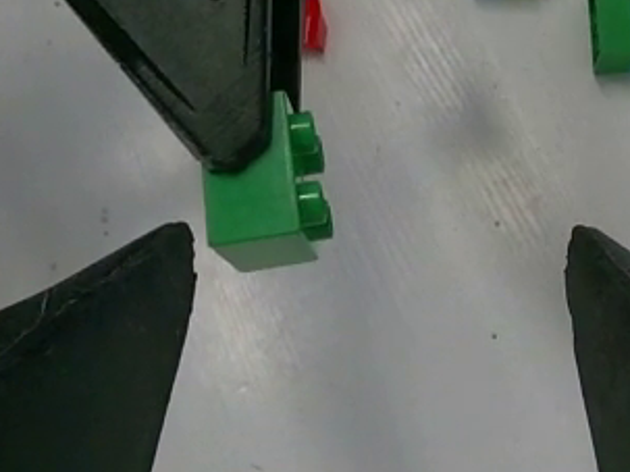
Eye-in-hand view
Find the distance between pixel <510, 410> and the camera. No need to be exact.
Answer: Pixel <510, 410> sits about 42 cm away.
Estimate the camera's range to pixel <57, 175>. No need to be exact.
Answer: The depth is 49 cm.
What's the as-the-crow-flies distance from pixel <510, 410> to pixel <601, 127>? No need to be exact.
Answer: Best guess: 16 cm.
